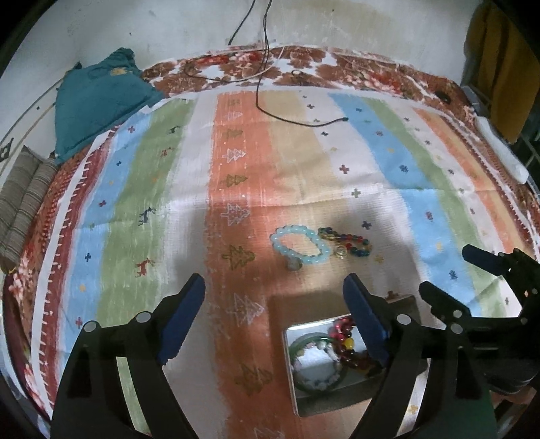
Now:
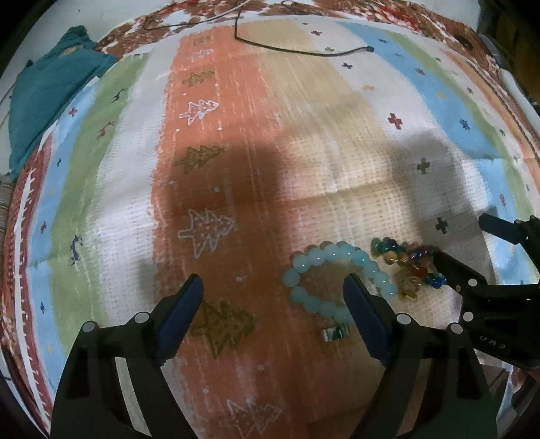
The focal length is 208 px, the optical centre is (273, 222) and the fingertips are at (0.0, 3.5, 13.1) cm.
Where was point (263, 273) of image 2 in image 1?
[261, 236]
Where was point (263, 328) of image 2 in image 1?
[258, 259]
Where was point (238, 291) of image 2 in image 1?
[248, 242]
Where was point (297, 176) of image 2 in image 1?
[283, 194]
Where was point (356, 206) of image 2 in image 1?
[310, 210]
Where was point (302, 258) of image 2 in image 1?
[281, 231]
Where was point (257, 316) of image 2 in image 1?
[256, 254]
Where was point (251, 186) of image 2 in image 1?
[260, 197]
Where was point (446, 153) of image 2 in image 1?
[374, 186]
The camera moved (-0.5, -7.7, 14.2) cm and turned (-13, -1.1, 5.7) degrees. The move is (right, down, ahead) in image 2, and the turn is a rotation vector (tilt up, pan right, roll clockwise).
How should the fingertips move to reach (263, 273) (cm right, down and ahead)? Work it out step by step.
Same point in image 1: (261, 236)
Lens distortion: small
Corrected for the turn = (261, 236) rotated by (13, 1.1, -5.7) degrees = (264, 190)
Shift in y = 190 − 273 = -83 px
Pixels from centre = 190 − 222 = -32 px
Depth = (focal length × move down − pixels from centre × move ahead) / shift = (208 × (-7.7) − (-32) × 14.2) / (-83) = (-1601.6 − (-454.4)) / (-83) = -1147.2 / (-83) = 13.8 cm
Right of the camera = (x − centre x) × depth / focal length = (263 − 273) × 13.8 / 208 = -0.7 cm
Down from the camera = (y − centre y) × depth / focal length = (273 − 222) × 13.8 / 208 = 3.4 cm
From the fingertips = (right, down, depth) − fingertips = (-0.7, 3.4, 13.8) − (0.0, 3.5, 13.1) = (-0.7, -0.1, 0.7) cm
If I closed now, would that point be between the fingertips? maybe
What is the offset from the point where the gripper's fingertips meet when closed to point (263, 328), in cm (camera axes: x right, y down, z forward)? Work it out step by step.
Same point in image 1: (258, 259)
Lens distortion: too large to triangulate
Estimated depth ≈ 11.7 cm
Right of the camera ≈ -0.7 cm
Down from the camera ≈ 6.5 cm
From the fingertips = (right, down, depth) − fingertips = (-0.7, 6.5, 11.7) − (0.0, 3.5, 13.1) = (-0.7, 3.0, -1.4) cm
If I closed now, would that point be between the fingertips? no
